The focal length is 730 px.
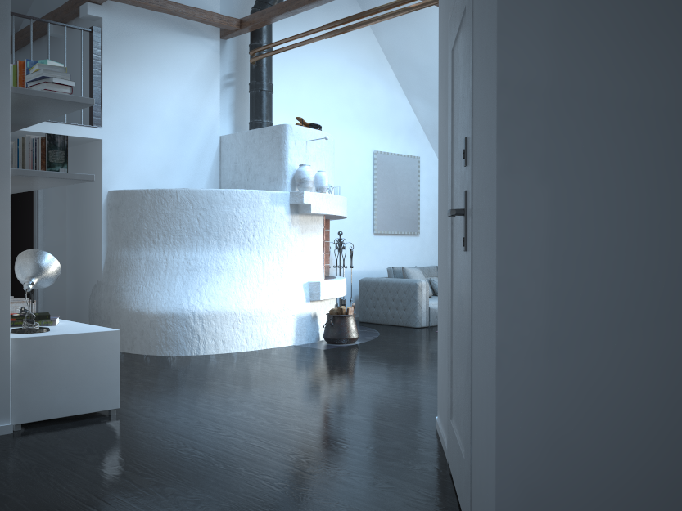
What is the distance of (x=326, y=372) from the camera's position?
585 cm

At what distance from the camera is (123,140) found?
7.63m

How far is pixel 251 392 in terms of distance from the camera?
5.02 meters

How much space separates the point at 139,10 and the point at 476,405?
6765mm

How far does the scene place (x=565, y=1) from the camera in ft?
5.60

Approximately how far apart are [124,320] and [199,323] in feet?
2.51

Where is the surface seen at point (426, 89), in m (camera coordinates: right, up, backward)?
(1.24, 2.41, -10.51)

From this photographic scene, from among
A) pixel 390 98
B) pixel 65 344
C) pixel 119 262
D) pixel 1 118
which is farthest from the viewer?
pixel 390 98

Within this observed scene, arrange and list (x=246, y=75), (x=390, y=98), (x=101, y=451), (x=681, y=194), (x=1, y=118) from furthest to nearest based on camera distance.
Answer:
(x=390, y=98) > (x=246, y=75) > (x=1, y=118) > (x=101, y=451) > (x=681, y=194)

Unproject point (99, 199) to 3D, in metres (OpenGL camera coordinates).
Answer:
(-2.48, 0.58, -7.54)

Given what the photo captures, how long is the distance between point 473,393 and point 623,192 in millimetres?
985

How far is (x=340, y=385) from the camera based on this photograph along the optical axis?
5.29m

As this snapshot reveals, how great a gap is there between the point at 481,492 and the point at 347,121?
831cm

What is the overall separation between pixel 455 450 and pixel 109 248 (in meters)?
5.44

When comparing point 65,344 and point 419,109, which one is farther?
point 419,109

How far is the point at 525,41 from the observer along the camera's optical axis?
5.87 feet

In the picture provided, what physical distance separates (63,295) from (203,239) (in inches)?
80.4

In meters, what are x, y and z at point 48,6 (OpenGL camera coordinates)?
(-3.39, 2.89, -8.52)

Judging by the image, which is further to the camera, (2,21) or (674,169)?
(2,21)

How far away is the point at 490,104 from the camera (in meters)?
1.98

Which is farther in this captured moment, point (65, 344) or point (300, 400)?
point (300, 400)

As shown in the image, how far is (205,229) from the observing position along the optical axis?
722cm

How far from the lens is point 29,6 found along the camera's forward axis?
8926 mm
